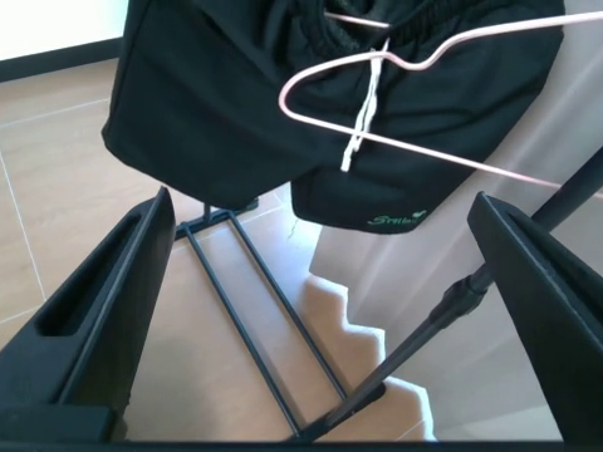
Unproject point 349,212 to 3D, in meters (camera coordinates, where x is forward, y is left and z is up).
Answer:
(0.733, -0.086, 0.024)

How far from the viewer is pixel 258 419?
1.12 meters

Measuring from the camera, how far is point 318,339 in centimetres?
127.5

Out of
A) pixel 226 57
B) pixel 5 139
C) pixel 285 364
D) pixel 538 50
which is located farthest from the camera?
pixel 5 139

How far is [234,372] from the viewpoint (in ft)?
3.87

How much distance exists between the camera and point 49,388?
0.08 m

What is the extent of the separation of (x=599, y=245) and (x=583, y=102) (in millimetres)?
209

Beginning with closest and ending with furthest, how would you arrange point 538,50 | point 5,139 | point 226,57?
point 538,50 → point 226,57 → point 5,139

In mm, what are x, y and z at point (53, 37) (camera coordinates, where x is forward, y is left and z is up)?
(1666, 1052, 802)

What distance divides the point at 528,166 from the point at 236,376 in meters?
0.93

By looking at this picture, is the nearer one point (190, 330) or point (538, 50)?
point (538, 50)

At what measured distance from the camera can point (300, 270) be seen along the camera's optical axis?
4.617 ft

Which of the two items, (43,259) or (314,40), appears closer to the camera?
(314,40)

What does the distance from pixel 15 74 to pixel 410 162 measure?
1832 millimetres

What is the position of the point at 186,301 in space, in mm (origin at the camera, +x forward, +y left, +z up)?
(1274, 366, -242)

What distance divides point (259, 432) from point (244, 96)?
92.2cm

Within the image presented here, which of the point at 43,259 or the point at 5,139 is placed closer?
the point at 43,259

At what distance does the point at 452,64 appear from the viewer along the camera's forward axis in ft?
1.54

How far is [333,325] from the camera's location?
1311 millimetres

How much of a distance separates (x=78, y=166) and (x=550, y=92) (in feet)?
4.95

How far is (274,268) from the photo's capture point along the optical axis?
1397 mm

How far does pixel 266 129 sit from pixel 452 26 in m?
0.28

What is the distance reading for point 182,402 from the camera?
1.11 meters
